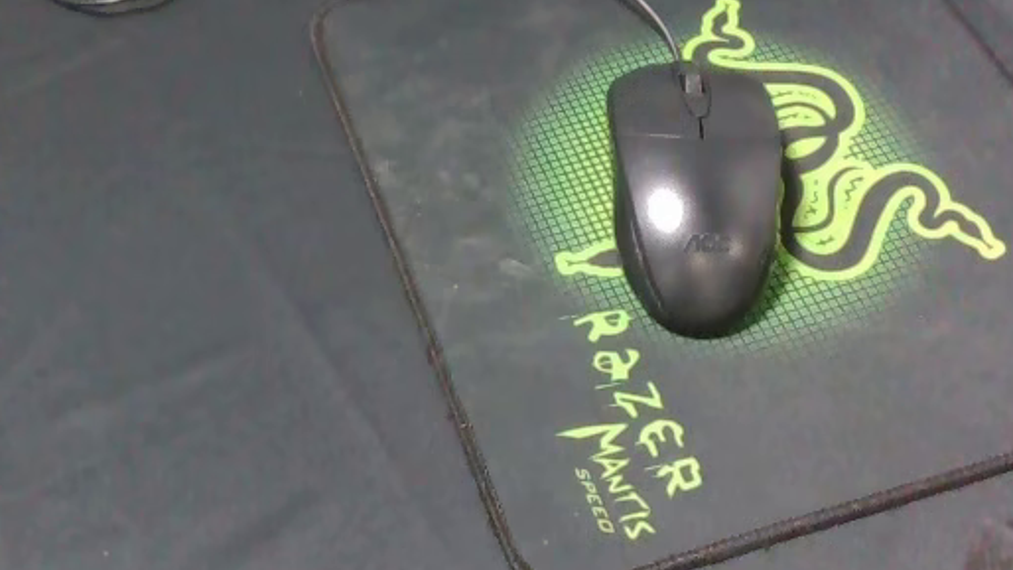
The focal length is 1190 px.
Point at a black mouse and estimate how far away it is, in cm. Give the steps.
Position in the image: (696, 139)
Opposite edges: (613, 204), (778, 194)
Size in pixels = √((778 - 613)² + (204 - 194)²) = 165 px
Physical size ≈ 5.3 cm
Depth = focal length × physical size / size in pixels = 1190 × 5.3 / 165 = 38.2 cm
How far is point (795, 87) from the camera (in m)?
0.458
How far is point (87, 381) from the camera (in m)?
0.409
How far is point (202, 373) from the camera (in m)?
0.409
